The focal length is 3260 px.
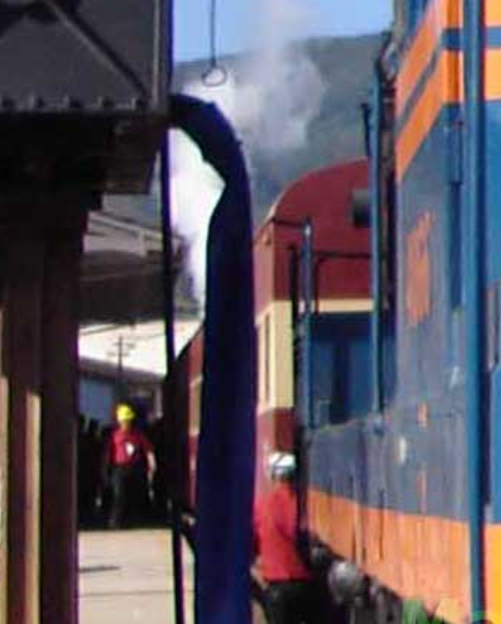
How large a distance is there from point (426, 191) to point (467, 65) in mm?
2324

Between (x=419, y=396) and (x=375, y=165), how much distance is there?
4.53m

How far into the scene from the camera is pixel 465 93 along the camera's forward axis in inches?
306

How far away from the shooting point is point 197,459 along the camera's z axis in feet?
45.5

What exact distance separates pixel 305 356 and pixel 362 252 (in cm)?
180

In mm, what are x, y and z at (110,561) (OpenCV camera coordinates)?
(-1391, 2478, 32390)

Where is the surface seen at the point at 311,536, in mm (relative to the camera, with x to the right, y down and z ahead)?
(326, 1203, 17490)

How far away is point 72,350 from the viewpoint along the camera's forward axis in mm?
13072

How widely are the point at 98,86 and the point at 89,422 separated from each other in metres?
38.2

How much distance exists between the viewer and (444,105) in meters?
8.94

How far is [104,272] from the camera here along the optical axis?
4273 cm

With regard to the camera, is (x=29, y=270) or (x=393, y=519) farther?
(x=29, y=270)

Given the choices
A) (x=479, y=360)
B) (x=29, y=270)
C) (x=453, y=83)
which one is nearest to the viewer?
(x=479, y=360)

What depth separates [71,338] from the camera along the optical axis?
42.8 feet

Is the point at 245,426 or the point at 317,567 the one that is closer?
the point at 245,426

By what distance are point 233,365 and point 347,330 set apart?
4.37 meters

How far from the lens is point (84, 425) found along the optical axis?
4676cm

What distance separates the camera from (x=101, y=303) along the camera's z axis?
169ft

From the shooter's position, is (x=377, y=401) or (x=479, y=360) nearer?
(x=479, y=360)

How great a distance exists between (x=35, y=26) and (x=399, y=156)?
1.35m

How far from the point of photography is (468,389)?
6.93 meters

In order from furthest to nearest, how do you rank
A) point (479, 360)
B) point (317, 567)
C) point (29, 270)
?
point (317, 567) → point (29, 270) → point (479, 360)

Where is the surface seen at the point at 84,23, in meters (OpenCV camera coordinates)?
(-0.58, -1.01, 11.36)
